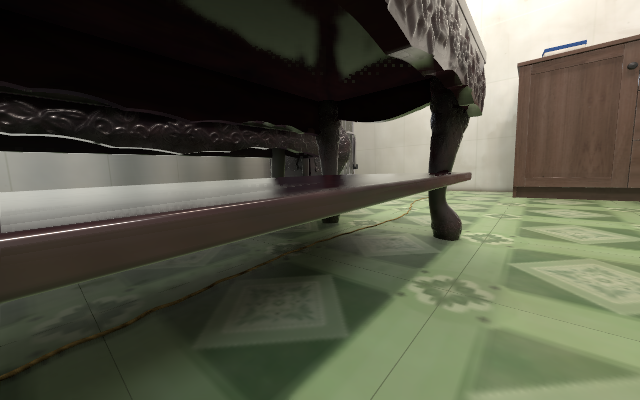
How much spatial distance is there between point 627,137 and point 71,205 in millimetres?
2035

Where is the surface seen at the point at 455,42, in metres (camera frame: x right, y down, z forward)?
(0.205, -0.239, 0.380)

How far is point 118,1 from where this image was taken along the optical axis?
1.201 ft

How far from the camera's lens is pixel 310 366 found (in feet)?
0.881

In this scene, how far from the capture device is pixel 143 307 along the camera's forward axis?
40.1 cm

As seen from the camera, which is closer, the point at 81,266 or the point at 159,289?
the point at 81,266

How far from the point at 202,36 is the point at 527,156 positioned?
1799 millimetres

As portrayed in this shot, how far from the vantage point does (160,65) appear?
20.98 inches

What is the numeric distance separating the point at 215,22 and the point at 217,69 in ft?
0.673

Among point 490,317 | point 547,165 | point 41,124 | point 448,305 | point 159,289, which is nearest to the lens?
point 490,317

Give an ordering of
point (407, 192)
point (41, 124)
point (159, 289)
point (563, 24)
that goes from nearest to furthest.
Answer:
point (407, 192), point (159, 289), point (41, 124), point (563, 24)

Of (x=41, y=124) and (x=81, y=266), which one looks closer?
(x=81, y=266)

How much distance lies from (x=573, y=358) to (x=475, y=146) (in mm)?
2090

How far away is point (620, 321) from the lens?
32.6 centimetres

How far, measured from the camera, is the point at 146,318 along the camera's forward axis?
1.214 feet

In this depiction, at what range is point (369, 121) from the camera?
0.860 metres

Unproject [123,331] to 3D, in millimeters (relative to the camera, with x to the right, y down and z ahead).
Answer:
(-267, 179, 341)

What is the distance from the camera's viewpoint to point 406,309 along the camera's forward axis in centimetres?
37.1

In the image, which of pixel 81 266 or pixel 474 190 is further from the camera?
pixel 474 190

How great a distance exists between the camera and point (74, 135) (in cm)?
55.0

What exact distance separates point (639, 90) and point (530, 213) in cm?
89.7

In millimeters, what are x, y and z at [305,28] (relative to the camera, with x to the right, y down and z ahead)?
(-26, -309, 451)

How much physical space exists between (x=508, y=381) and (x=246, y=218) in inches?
11.62
